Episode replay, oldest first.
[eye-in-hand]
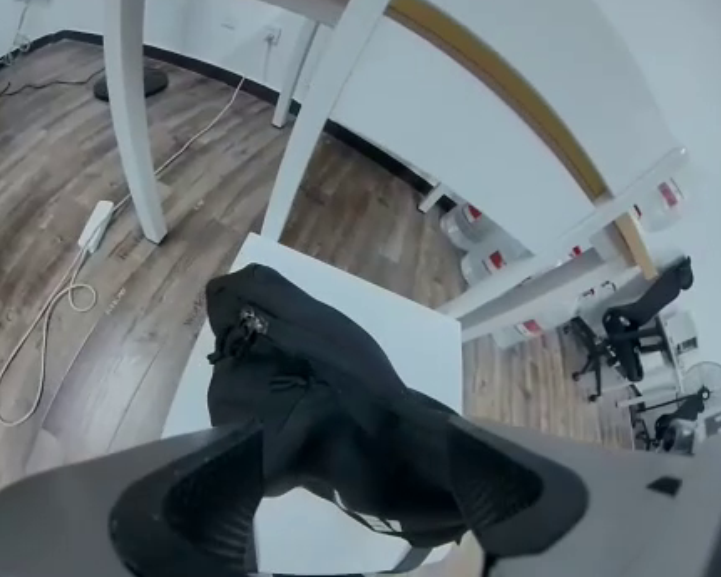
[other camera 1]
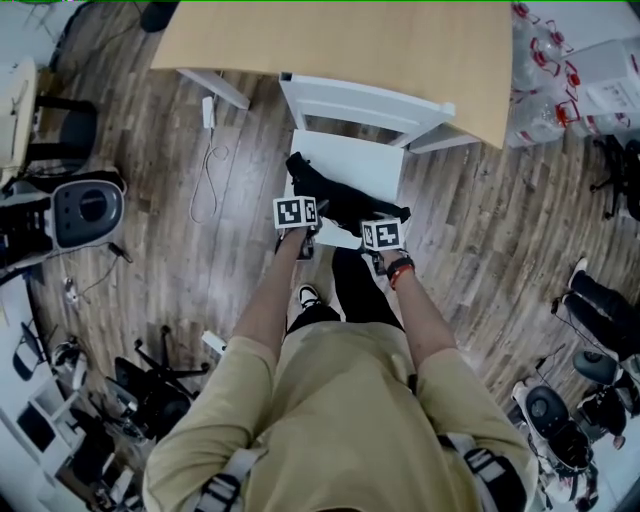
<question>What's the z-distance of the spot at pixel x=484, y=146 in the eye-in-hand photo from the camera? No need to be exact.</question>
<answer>21 centimeters</answer>
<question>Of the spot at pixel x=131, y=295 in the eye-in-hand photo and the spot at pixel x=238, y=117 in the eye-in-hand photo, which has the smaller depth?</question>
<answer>The spot at pixel x=131, y=295 in the eye-in-hand photo</answer>
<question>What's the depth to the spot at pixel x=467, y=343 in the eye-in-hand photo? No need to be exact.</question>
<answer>113 centimeters</answer>
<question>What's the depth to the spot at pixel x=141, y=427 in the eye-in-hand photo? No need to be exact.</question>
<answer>47 centimeters</answer>
